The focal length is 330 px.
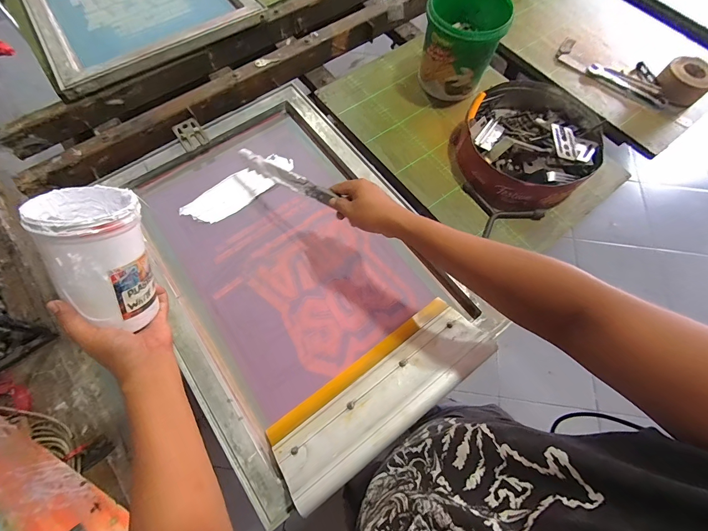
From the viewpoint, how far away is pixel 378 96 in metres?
0.771

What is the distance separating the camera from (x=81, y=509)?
95.4 centimetres

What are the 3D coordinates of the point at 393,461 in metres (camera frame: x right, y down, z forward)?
(0.047, 0.238, 0.400)

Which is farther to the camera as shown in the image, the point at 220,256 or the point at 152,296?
the point at 220,256

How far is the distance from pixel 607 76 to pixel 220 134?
918 millimetres

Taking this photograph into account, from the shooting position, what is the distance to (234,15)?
2.473ft

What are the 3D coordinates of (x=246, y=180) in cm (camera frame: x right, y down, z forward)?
(-22.0, -17.4, 66.5)

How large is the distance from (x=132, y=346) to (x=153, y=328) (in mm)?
34

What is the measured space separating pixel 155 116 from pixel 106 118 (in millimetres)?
174

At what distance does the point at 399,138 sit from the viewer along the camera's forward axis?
0.722 meters

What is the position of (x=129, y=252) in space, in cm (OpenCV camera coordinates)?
(-24.9, -1.4, 35.8)

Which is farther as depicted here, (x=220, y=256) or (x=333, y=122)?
(x=333, y=122)

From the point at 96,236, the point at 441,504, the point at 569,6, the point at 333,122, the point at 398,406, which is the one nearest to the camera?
the point at 441,504

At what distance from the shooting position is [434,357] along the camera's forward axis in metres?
0.496

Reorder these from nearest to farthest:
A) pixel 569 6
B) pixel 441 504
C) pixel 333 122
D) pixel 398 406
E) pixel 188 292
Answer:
pixel 441 504 → pixel 398 406 → pixel 188 292 → pixel 333 122 → pixel 569 6

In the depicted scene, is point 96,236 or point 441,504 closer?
point 441,504

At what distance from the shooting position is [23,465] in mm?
888

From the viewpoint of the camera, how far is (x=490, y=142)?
26.06 inches

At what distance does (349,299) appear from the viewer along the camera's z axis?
581 millimetres

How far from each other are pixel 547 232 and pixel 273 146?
0.581 metres

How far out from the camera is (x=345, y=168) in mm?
662

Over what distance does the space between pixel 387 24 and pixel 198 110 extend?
53.8 cm

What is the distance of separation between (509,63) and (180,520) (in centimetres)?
108.7
